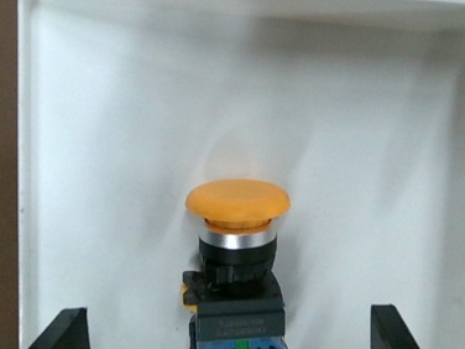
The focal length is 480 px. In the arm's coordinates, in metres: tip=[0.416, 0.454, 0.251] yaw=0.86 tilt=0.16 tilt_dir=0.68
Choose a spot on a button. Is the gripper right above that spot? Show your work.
Button: at (238, 290)
Going straight down, the gripper lands at: (227, 301)
Gap right in the picture ≈ 0.004 m
Gap up in the picture ≈ 0.002 m
Picture right, in the arm's axes = (cos(yaw), sin(yaw)) = (cos(0.86), sin(0.86)) = (0.652, 0.758)
Picture up, in the arm's axes = (-sin(yaw), cos(yaw)) = (-0.758, 0.652)
Move = gap right × picture right + gap up × picture up = 0.004 × (0.652, 0.758) + 0.002 × (-0.758, 0.652) = (0.001, 0.004) m
Goal = tip + move = (0.416, 0.454) + (0.001, 0.004) = (0.417, 0.458) m
Distance to move = √(0.001² + 0.004²) = 0.004 m
Lined up (within 0.02 m)? 0.004 < 0.02, so yes
